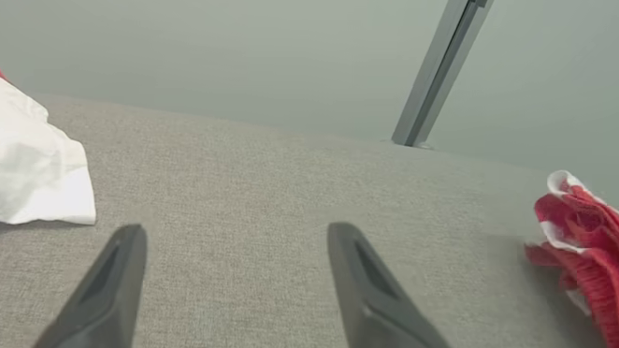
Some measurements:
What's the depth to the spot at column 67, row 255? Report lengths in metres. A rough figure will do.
0.23m

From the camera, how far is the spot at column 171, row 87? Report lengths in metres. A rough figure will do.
0.69m

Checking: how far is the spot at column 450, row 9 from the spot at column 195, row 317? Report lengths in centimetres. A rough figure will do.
63cm

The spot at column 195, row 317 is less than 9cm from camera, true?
no

